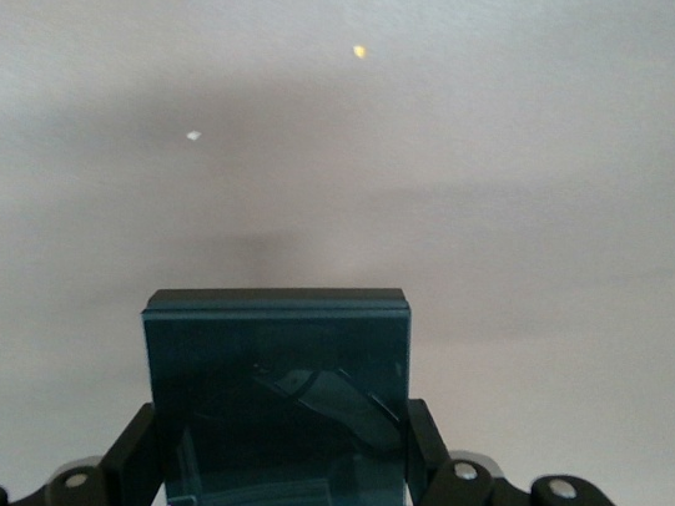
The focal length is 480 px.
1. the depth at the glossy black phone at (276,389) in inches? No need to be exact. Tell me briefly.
The camera sees the glossy black phone at (276,389) at a depth of 5 inches.
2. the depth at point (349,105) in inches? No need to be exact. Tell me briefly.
The camera sees point (349,105) at a depth of 8 inches.
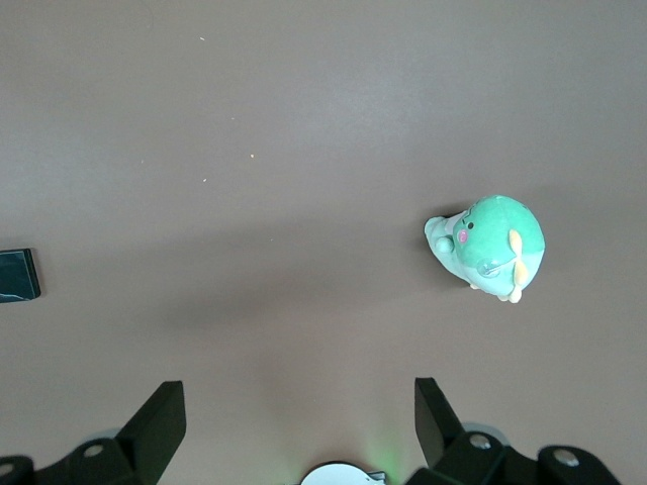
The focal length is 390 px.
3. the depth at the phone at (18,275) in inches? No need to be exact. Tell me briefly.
The camera sees the phone at (18,275) at a depth of 24 inches.
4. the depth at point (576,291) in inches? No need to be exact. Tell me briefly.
The camera sees point (576,291) at a depth of 25 inches.
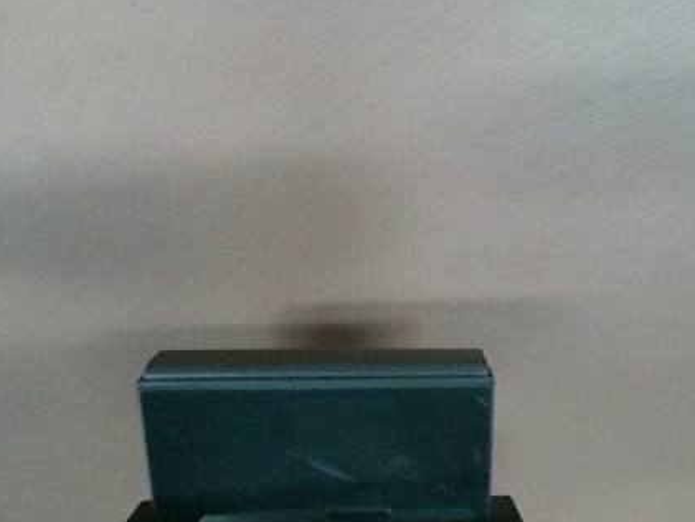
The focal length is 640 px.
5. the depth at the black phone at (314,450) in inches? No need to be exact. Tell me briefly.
The camera sees the black phone at (314,450) at a depth of 5 inches.
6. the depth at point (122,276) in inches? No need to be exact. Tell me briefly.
The camera sees point (122,276) at a depth of 7 inches.
